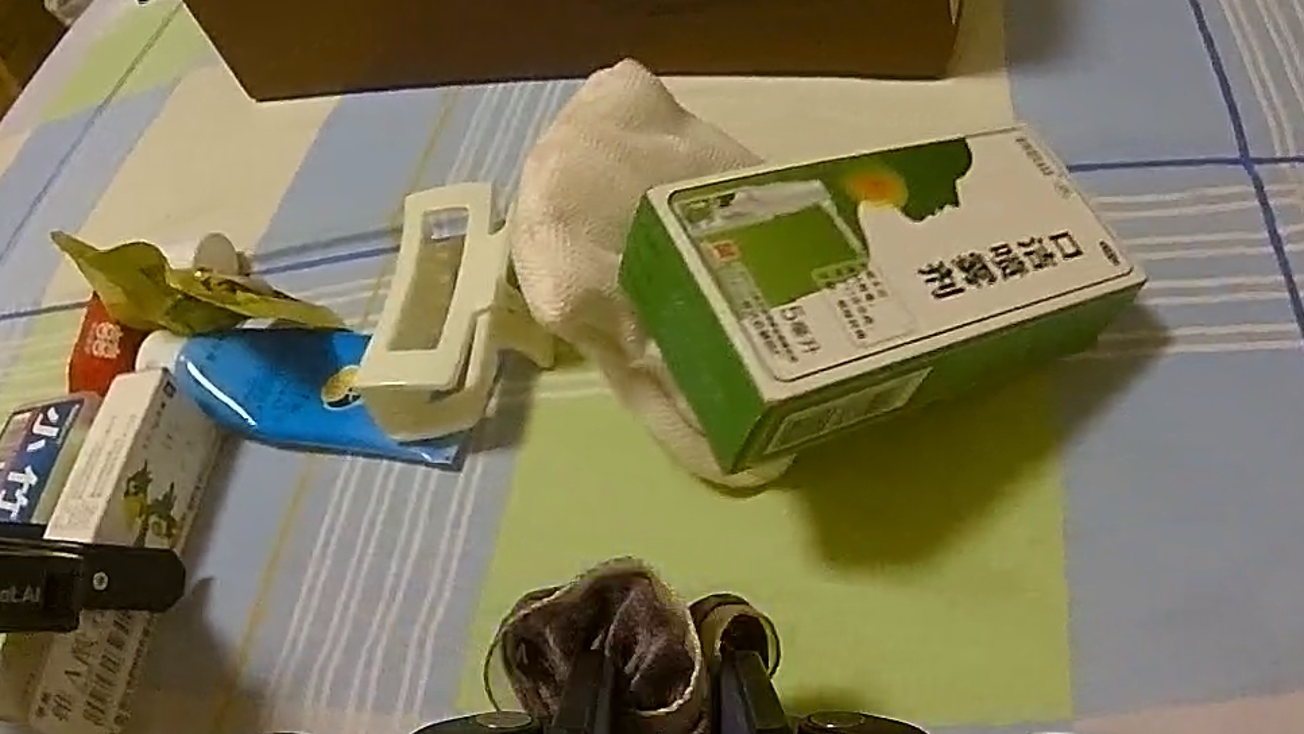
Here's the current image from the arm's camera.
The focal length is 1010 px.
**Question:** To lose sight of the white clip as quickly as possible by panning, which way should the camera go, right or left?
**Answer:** Right.

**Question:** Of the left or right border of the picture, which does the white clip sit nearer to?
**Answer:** Left.

